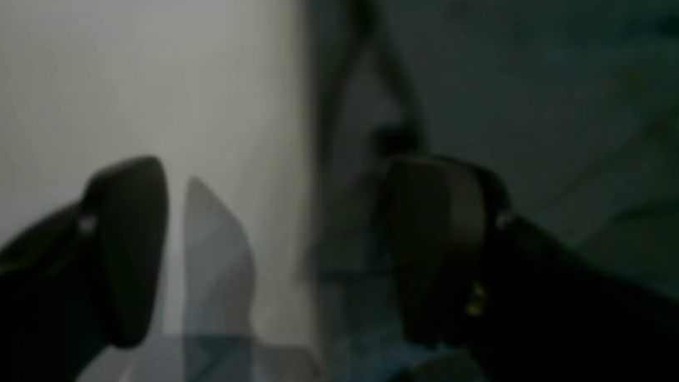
<question>Please report the distance between the lens and the spot at pixel <285, 177>. Roughly is fine.</question>
<answer>Around 14 centimetres.</answer>
<question>Where along the depth axis is the spot at pixel <244, 116>, counting from the camera? Roughly is fine.</question>
<answer>Around 13 centimetres.</answer>
<question>Along the viewing direction, how far away is the spot at pixel <474, 34>? Roughly is fine.</question>
<answer>Around 13 centimetres.</answer>
<question>distance from camera to the spot at pixel <42, 126>? Roughly is fine.</question>
<answer>Around 12 centimetres.</answer>
